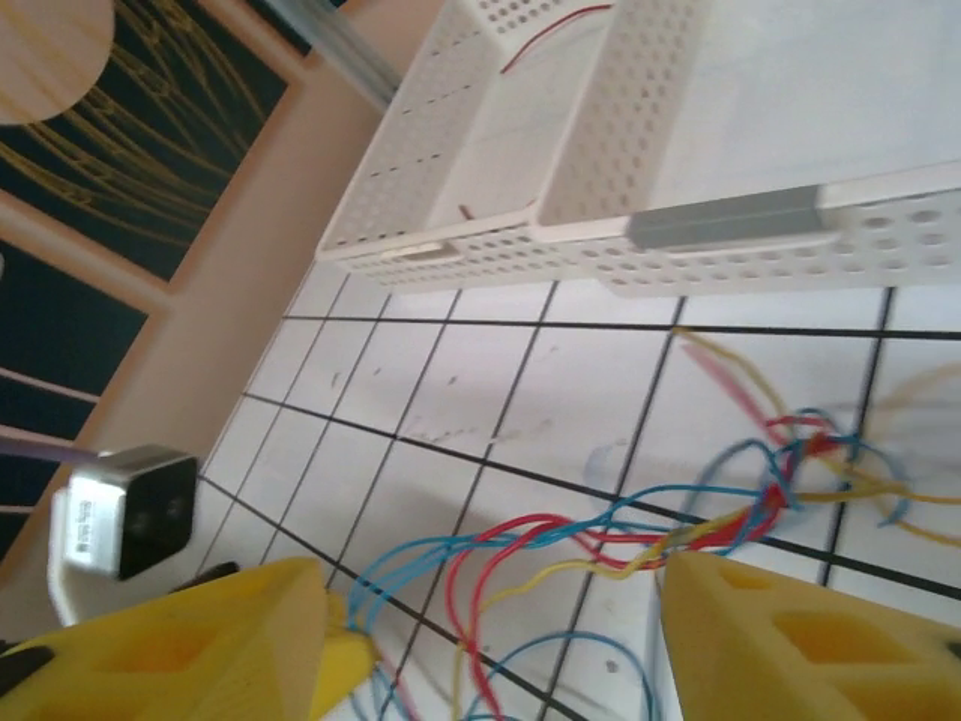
<question>tell me up or down in the wrist image to point at the white basket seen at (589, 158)
1: up
2: down</question>
<answer>1</answer>
<question>How far is the white basket laterally from where the fingertips are?
1: 6.0 centimeters right
2: 6.0 centimeters left</question>
<answer>1</answer>
<question>After a 57 centimeters push forward along its pointing axis, is the end effector still shy of the white basket?
1: Yes
2: No</question>
<answer>2</answer>
